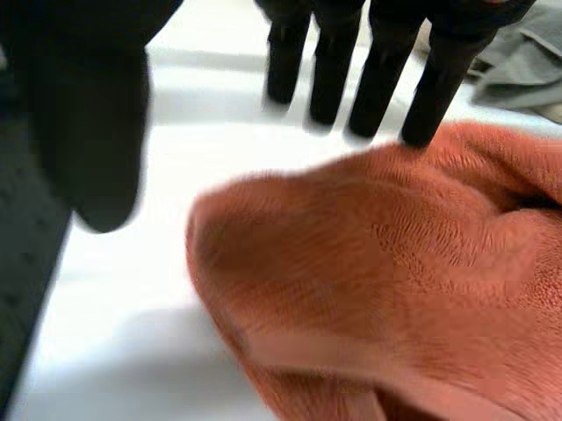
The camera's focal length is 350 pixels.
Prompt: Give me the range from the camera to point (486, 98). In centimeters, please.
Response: 49.1

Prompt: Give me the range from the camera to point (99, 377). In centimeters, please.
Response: 20.2

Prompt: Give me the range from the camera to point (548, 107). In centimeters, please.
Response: 46.6

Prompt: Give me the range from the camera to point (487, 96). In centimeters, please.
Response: 49.1

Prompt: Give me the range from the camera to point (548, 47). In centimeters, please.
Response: 46.9

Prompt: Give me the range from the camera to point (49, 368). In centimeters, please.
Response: 20.4

